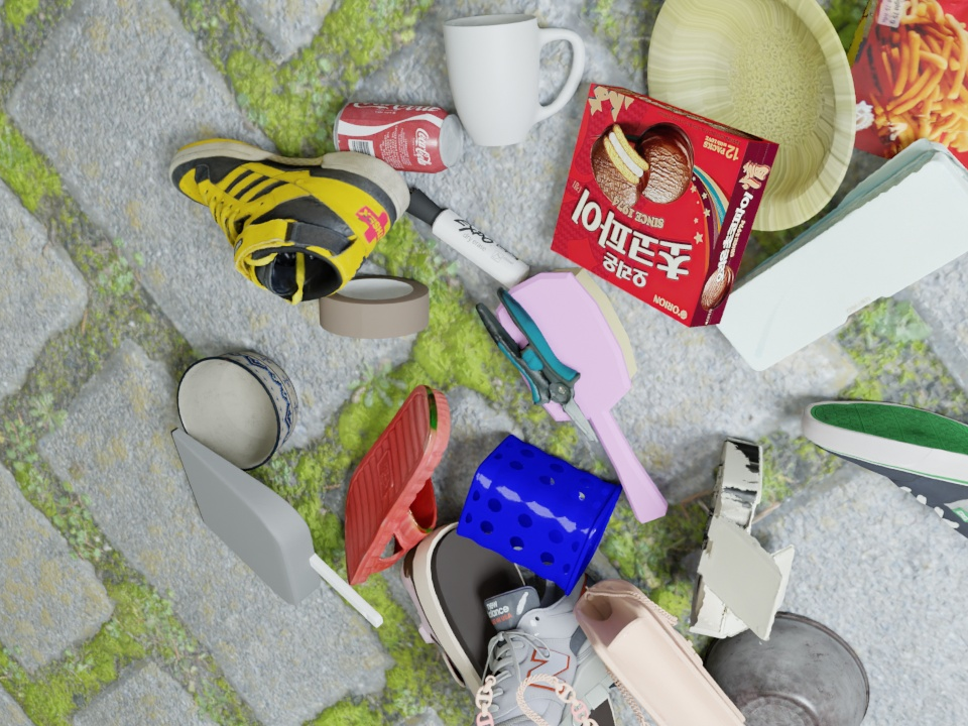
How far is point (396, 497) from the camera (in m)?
0.819
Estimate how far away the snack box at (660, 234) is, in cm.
68.2
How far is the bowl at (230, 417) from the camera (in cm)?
90.0
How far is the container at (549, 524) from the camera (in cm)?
81.4
